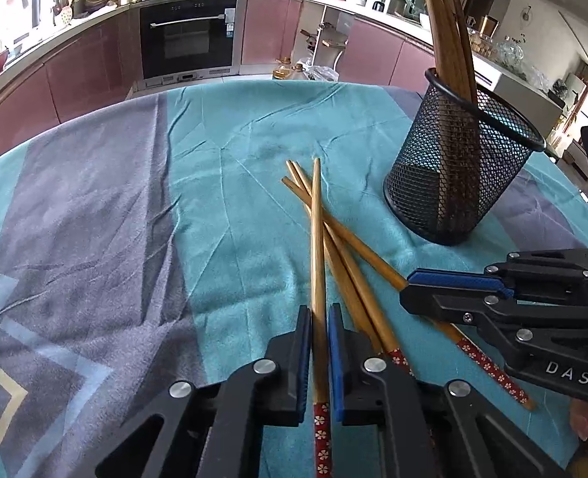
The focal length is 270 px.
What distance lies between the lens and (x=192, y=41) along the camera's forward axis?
5.350 ft

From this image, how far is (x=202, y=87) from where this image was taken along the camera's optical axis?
23.9cm

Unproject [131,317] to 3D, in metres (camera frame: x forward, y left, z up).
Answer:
(0.117, 0.083, -0.039)

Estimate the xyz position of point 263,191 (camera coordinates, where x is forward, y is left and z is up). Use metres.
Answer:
(0.179, 0.021, 0.031)

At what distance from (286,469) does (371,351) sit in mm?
65

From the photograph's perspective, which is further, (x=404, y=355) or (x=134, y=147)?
(x=134, y=147)

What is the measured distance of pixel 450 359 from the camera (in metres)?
0.121

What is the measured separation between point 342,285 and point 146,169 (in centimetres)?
15.9

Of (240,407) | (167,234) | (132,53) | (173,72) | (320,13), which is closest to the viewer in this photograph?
(240,407)

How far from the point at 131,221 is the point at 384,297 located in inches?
6.20

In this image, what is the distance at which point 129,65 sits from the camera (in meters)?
1.540

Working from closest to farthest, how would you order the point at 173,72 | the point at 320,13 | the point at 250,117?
the point at 250,117, the point at 320,13, the point at 173,72

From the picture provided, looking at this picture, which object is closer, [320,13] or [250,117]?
[250,117]

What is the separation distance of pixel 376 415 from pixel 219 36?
7.845 feet

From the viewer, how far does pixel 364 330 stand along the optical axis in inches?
4.98

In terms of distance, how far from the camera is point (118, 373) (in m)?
0.099

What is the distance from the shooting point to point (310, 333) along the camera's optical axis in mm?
101

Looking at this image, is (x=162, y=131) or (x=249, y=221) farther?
(x=162, y=131)

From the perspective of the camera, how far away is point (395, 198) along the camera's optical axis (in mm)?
182

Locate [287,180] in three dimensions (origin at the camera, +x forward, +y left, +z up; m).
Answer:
(0.187, 0.005, 0.040)

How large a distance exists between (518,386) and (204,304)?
18.8 centimetres

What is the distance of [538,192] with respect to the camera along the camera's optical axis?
0.250 metres

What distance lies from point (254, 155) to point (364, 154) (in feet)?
0.303
